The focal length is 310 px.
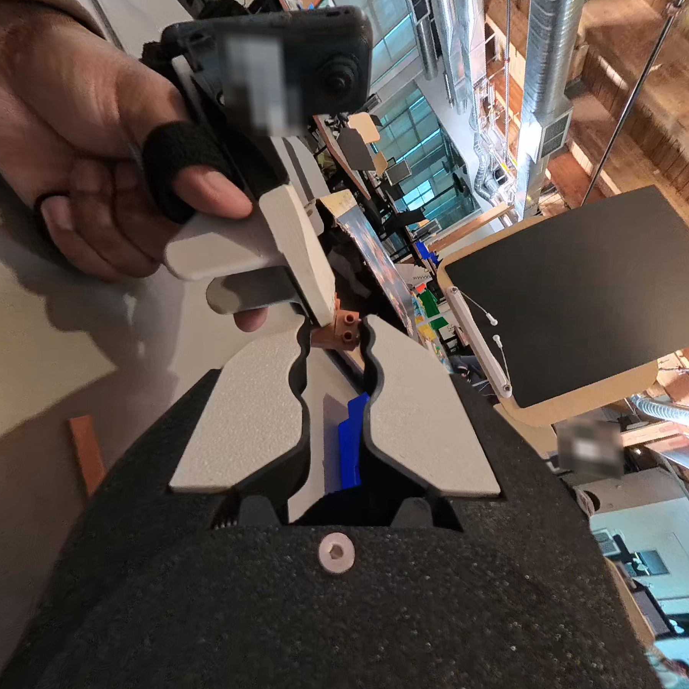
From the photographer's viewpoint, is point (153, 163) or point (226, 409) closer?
point (226, 409)

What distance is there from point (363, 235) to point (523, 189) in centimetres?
582.7

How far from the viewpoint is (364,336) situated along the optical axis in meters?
0.12

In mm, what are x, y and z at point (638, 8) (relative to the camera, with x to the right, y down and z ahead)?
(2585, -2962, 2730)

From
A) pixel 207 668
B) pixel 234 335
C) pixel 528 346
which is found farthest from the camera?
pixel 528 346

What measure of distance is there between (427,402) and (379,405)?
14 mm

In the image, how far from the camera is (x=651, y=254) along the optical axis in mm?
546

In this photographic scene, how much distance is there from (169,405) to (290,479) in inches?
5.48

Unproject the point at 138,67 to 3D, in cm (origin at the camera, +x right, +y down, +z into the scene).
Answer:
(-8.3, -11.2, 12.0)

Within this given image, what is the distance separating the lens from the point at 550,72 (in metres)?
3.01

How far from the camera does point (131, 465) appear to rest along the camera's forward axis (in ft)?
0.21

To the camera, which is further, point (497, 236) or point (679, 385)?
point (679, 385)

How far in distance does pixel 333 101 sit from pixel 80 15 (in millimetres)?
123

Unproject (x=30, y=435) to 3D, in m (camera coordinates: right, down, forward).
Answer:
(-0.128, 0.037, 0.122)

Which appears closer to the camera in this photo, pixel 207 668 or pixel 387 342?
pixel 207 668

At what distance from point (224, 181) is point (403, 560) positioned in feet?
0.41

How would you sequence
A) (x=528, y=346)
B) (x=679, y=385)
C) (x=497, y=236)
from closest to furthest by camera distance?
(x=528, y=346) < (x=497, y=236) < (x=679, y=385)

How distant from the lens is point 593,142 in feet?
12.53

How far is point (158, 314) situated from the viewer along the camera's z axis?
19.9 cm

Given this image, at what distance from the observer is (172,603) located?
0.145 ft

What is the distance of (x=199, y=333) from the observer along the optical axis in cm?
22.2

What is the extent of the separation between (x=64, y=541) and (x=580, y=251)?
72.2cm

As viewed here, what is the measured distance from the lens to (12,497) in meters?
0.11
